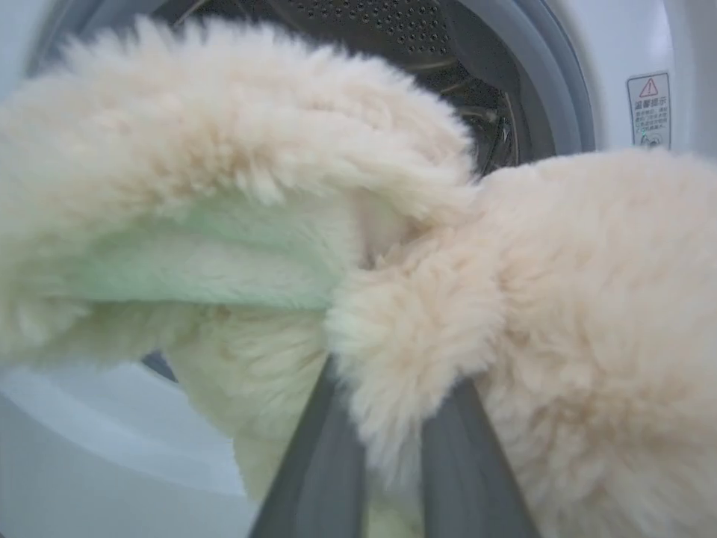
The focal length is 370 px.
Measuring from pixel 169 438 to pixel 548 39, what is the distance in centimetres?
38.8

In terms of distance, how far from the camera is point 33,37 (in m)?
0.18

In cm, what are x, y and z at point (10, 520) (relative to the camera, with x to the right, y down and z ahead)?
(-30.6, 22.1, 33.7)

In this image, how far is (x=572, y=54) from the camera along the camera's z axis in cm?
18.1

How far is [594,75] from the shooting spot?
18.8 centimetres

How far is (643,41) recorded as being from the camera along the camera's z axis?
177 millimetres

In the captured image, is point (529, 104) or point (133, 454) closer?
point (529, 104)

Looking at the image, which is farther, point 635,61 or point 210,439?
point 210,439

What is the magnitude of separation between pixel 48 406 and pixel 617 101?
0.43 metres

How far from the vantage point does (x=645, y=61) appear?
182 millimetres

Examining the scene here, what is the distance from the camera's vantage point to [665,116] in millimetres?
197

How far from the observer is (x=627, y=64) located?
0.604ft

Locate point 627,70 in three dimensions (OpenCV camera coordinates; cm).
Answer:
(15.2, -11.4, 18.6)

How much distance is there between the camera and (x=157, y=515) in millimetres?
338

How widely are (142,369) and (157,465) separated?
0.09 metres

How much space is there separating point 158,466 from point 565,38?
41.3 centimetres

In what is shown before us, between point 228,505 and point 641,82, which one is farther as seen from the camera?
point 228,505

